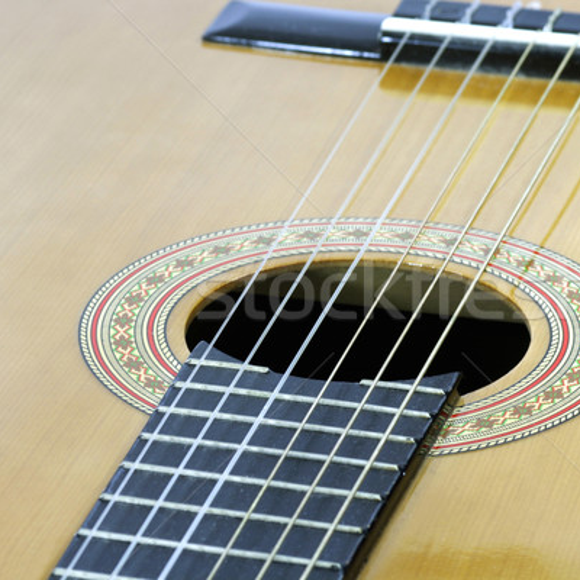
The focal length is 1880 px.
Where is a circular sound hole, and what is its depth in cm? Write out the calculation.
Position in the image: (377, 338)
Edge pixels: (195, 315), (528, 335)
Size in pixels = sqrt((528 - 195)**2 + (335 - 315)**2) = 334 px
True size ~ 8.9 cm
Distance from the camera = focal length * true size / size in pixels = 1880 * 8.9 / 334 = 50.1 cm
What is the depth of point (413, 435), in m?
0.420
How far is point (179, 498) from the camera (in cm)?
40.8
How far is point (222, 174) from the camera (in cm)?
50.8
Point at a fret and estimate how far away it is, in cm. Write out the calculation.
Position in the image: (205, 550)
Edge pixels: (77, 532), (338, 567)
Size in pixels = sqrt((338 - 77)**2 + (567 - 532)**2) = 263 px
True size ~ 5.5 cm
Distance from the camera = focal length * true size / size in pixels = 1880 * 5.5 / 263 = 39.3 cm
